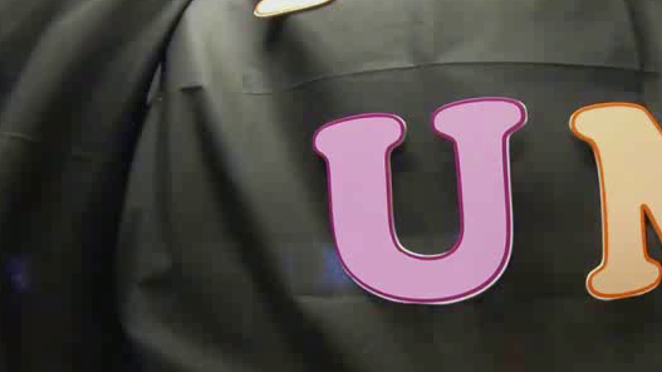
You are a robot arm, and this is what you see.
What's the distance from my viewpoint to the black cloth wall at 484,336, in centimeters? 48.9 centimeters
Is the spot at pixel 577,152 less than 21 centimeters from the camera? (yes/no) no
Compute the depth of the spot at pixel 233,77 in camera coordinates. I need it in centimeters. 73.2 centimeters
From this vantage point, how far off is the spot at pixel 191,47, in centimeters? 76.8 centimeters
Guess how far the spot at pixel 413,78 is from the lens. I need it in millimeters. 593 millimeters
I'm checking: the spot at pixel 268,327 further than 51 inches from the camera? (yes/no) no
